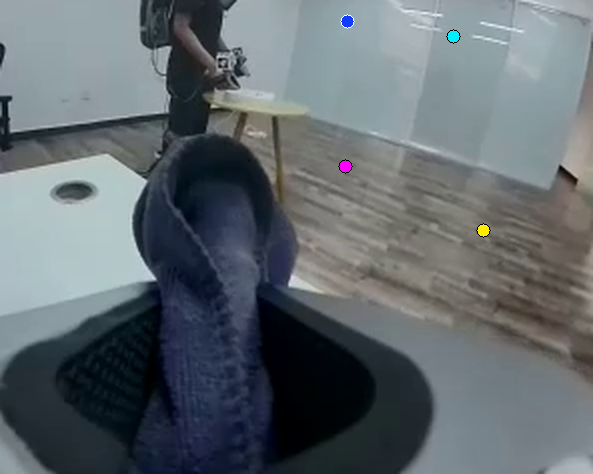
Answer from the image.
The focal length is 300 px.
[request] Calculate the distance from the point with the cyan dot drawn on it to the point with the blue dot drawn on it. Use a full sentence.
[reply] The distance of the point with the cyan dot drawn on it from the point with the blue dot drawn on it is about 4.6 feet.
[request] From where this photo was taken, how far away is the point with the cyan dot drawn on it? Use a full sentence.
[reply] The distance between the lens and the point with the cyan dot drawn on it is 10.3 feet.
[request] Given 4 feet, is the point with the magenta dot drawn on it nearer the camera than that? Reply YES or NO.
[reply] NO.
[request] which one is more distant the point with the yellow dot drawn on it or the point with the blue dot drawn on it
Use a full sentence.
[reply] From the camera's viewpoint, the farther of the point with the yellow dot drawn on it and the point with the blue dot drawn on it is the point with the blue dot drawn on it.
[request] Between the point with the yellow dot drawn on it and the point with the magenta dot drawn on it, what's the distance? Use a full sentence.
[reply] Measured in 3D, the distance from the point with the yellow dot drawn on it to the point with the magenta dot drawn on it is 4.1 feet.
